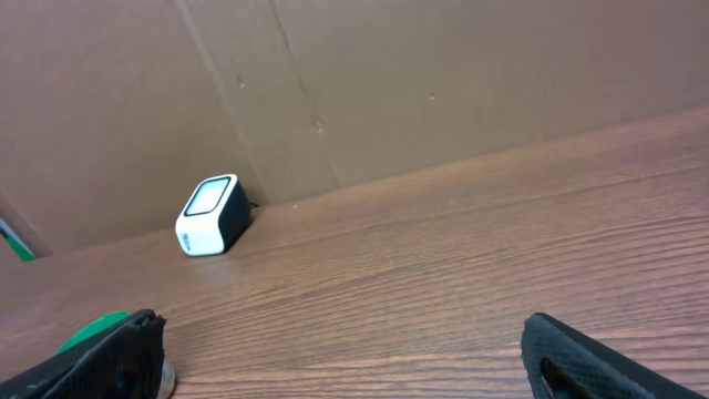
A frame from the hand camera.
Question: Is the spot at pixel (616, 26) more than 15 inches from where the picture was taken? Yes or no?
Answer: yes

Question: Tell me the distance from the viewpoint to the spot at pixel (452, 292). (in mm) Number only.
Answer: 351

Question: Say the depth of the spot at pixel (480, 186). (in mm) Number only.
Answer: 513

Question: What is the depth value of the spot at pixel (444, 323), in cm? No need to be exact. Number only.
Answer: 32

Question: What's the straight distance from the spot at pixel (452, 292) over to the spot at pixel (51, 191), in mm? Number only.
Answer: 890

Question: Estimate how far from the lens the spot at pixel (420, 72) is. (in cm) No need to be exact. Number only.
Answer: 56

